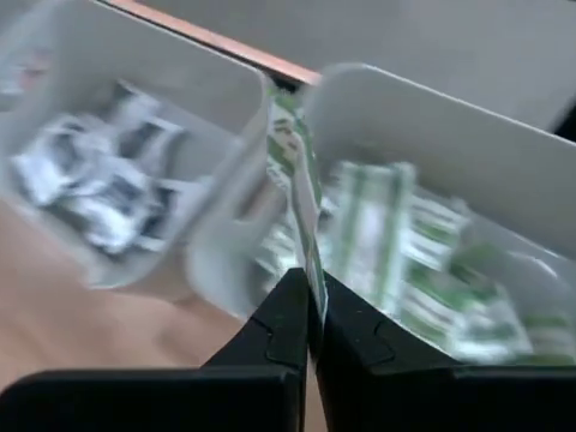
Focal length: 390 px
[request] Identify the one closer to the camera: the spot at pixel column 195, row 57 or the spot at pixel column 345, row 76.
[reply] spot at pixel column 345, row 76
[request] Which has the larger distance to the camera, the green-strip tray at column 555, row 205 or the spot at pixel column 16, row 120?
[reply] spot at pixel column 16, row 120
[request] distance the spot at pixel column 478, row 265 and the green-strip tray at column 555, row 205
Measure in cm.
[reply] 4.6
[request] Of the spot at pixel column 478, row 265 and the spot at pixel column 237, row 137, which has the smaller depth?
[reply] spot at pixel column 478, row 265
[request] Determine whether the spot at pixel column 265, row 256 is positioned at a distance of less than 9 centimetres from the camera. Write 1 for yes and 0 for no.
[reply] 0
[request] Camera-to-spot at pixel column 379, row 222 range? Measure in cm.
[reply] 20.0
